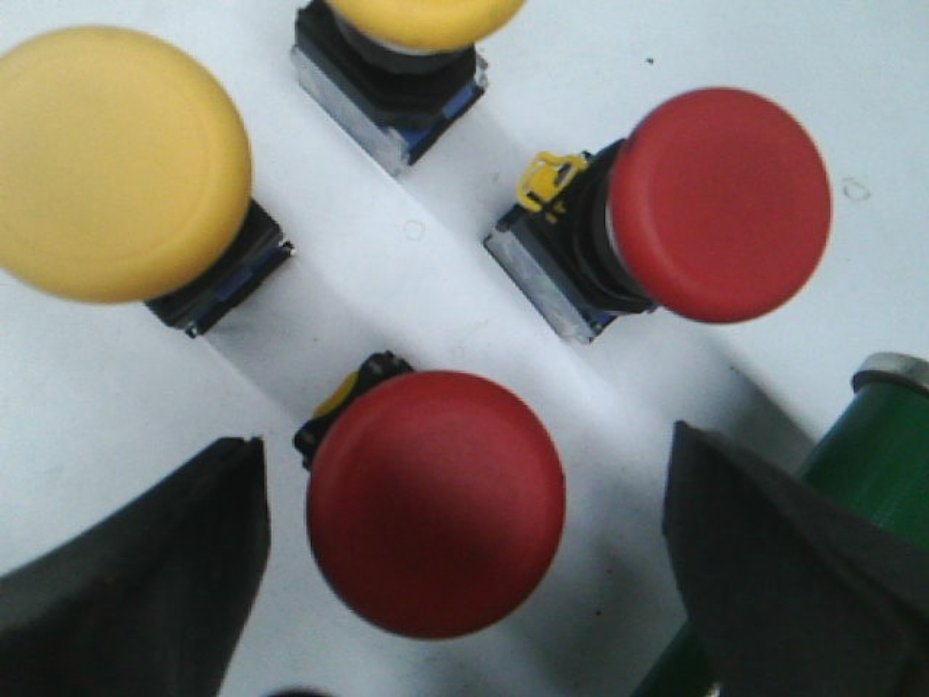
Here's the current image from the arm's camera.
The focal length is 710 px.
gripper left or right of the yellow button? right
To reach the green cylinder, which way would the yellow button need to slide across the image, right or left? right
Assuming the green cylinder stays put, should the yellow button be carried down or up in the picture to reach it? down
